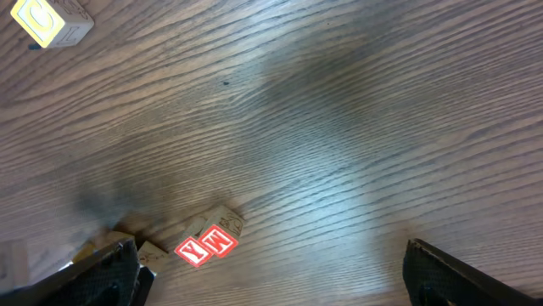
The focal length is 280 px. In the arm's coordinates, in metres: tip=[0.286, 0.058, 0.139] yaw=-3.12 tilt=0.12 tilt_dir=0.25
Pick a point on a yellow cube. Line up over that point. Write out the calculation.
Yellow cube: pixel (55, 20)
Going straight down, the gripper lands at: (290, 116)
Error right in the image ~ -0.163 m
Error up in the image ~ 0.072 m
Image right, in the arm's axes = (cos(yaw), sin(yaw)) = (cos(-3.12), sin(-3.12)) = (-1.000, -0.022)
Image up, in the arm's axes = (-sin(yaw), cos(yaw)) = (0.022, -1.000)
Move = error right * image right + error up * image up = -0.163 * (-1.000, -0.022) + 0.072 * (0.022, -1.000) = (0.165, -0.068) m
Target = tip + move = (0.286, 0.058) + (0.165, -0.068) = (0.451, -0.010) m
Distance to move = sqrt(0.165**2 + (-0.068)**2) = 0.178 m
Already lined up (within 0.02 m)? 0.178 >= 0.02, so no
